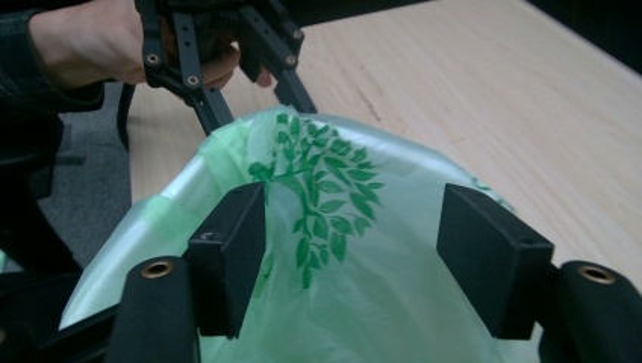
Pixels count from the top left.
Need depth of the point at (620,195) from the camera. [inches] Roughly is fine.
12 inches

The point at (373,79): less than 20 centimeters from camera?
no

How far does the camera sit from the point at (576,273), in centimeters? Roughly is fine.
6 centimeters

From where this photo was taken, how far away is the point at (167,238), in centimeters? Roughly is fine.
12 centimeters

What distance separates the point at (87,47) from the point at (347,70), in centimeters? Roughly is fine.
28 centimeters

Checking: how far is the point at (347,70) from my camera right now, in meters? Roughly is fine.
0.42 meters

